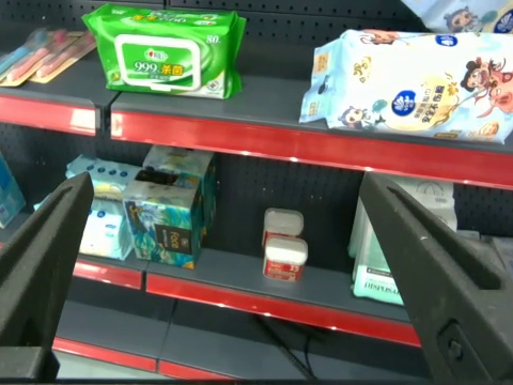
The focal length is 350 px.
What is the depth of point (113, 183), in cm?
78.0
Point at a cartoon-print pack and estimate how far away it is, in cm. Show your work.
Position in the image: (428, 85)
Edge pixels: (419, 135), (428, 33)
Apparent span = √((428 − 419)² + (135 − 33)²) = 102 px
Real span ≈ 11.0 cm
Distance = focal length × real span ÷ apparent span = 350 × 11.0 ÷ 102 = 37.7 cm
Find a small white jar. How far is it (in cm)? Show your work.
Position in the image: (284, 247)
Edge pixels: (282, 279), (288, 236)
Apparent span = √((288 − 282)² + (279 − 236)²) = 43 px
Real span ≈ 8.8 cm
Distance = focal length × real span ÷ apparent span = 350 × 8.8 ÷ 43 = 71.6 cm
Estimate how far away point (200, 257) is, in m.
0.76
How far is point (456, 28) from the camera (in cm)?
45.1
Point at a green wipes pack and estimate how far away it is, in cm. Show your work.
Position in the image: (168, 49)
Edge pixels: (98, 47), (236, 55)
Apparent span = √((236 − 98)² + (55 − 47)²) = 138 px
Real span ≈ 18.6 cm
Distance = focal length × real span ÷ apparent span = 350 × 18.6 ÷ 138 = 47.2 cm
